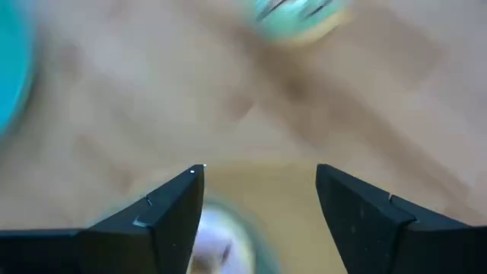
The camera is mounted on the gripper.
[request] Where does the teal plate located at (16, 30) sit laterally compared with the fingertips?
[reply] left: 21.8 centimeters
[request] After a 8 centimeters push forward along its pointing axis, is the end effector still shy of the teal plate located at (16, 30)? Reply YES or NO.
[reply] YES
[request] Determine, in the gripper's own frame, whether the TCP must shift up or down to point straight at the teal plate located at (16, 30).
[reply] up
